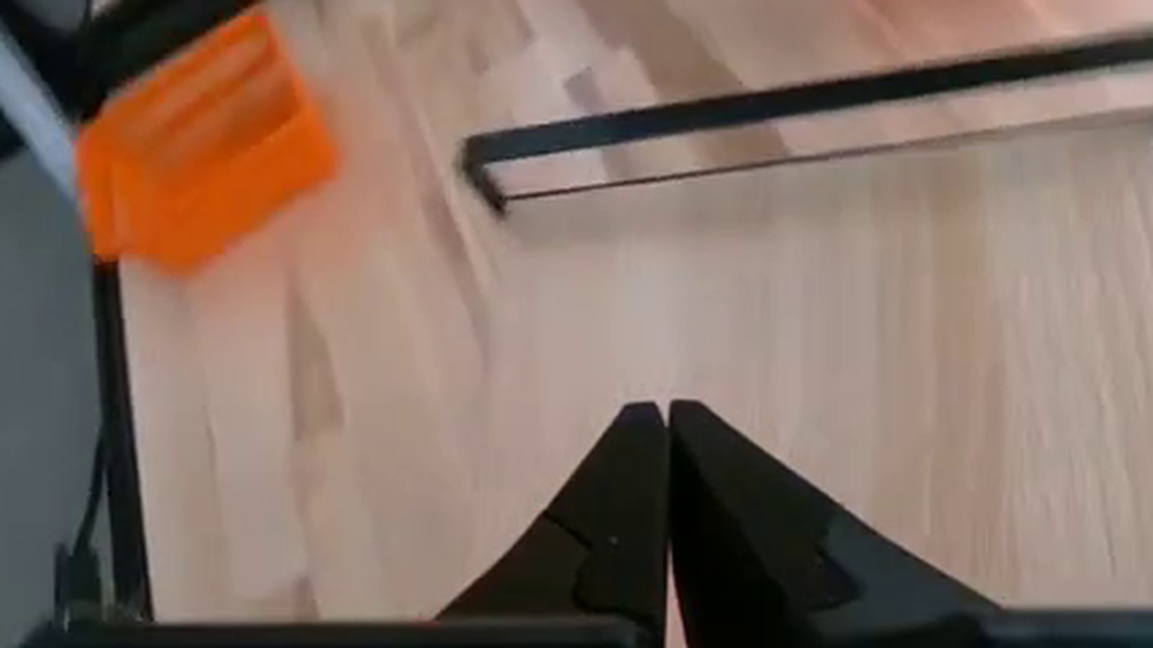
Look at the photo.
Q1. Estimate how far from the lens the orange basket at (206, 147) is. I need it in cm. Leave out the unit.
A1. 57.8

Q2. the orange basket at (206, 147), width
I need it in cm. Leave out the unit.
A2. 15.9

